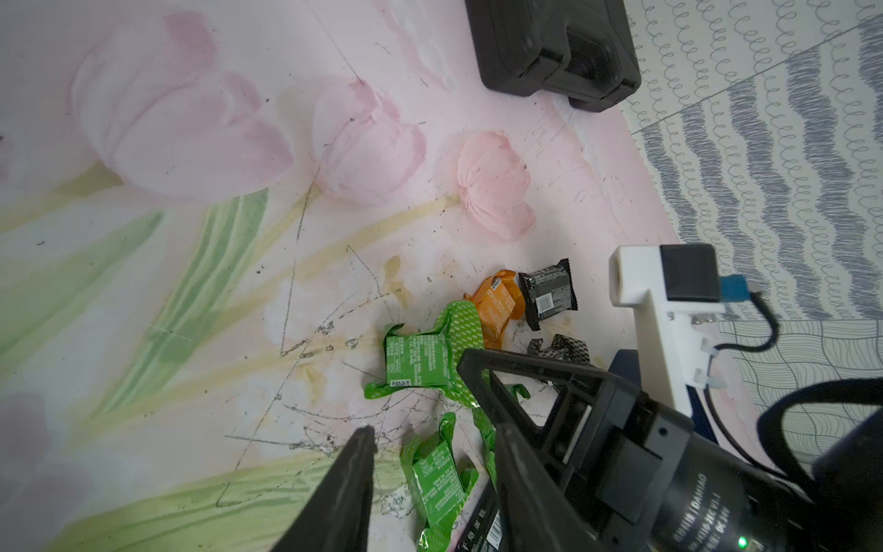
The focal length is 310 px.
Say how far the tool tip is from the black packet at pixel [547, 288]. Answer: About 24.7 centimetres from the black packet at pixel [547, 288].
Determine the lateral and vertical displacement of the end effector required to align it with the green packet at pixel [439, 489] in the end effector's frame. Answer: Go 0.3 centimetres right and 13.4 centimetres down.
Need the left-right offset of the orange wrapper wrt the fingertips. Answer: From here, 5.5 centimetres right.
How far ahead, along the approach direction, is the orange wrapper from the gripper fingers? Answer: The orange wrapper is 16.7 centimetres ahead.
